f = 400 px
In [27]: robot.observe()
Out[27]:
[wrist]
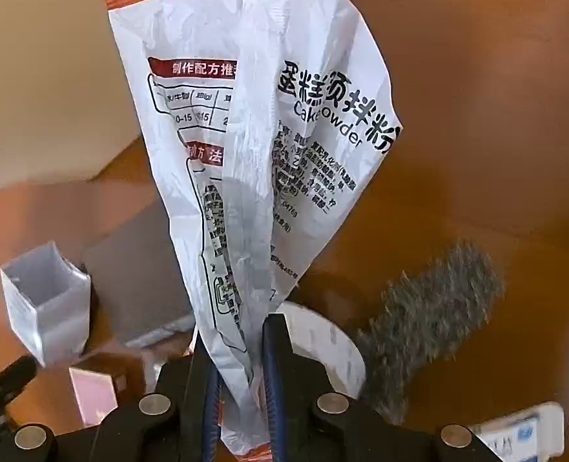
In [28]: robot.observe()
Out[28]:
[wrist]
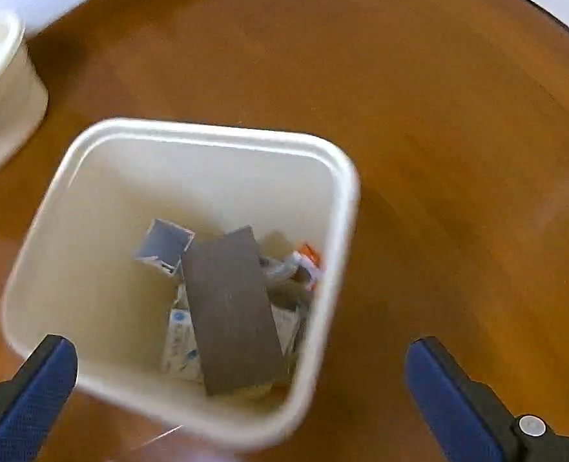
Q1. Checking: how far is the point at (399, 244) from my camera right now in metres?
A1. 0.533 meters

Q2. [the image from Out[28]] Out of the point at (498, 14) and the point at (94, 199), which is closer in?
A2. The point at (94, 199)

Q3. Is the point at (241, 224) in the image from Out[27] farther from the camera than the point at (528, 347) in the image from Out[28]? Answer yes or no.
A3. No

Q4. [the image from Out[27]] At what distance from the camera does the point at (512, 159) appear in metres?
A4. 0.227 meters

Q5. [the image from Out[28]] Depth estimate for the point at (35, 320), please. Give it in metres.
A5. 0.274 meters

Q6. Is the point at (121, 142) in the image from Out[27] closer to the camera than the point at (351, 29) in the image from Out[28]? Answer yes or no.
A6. Yes

